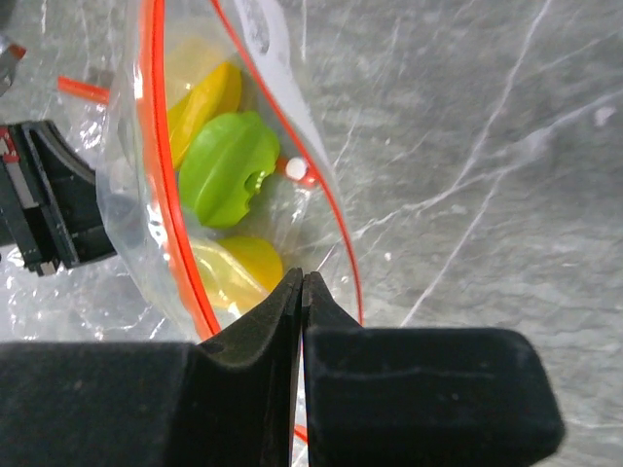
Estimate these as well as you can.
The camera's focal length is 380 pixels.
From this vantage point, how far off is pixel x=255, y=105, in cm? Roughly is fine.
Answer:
28
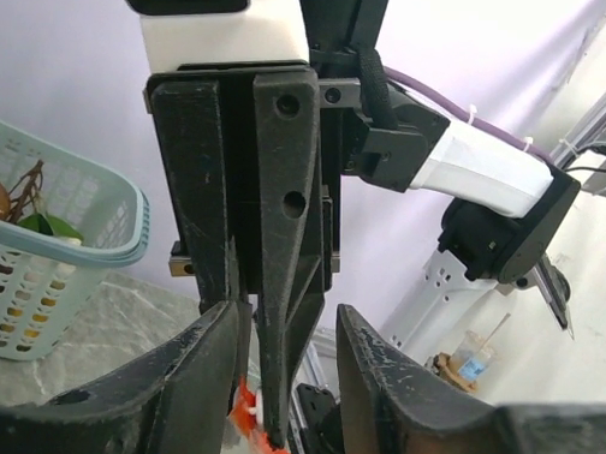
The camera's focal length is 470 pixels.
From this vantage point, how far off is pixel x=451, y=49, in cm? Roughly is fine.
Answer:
77
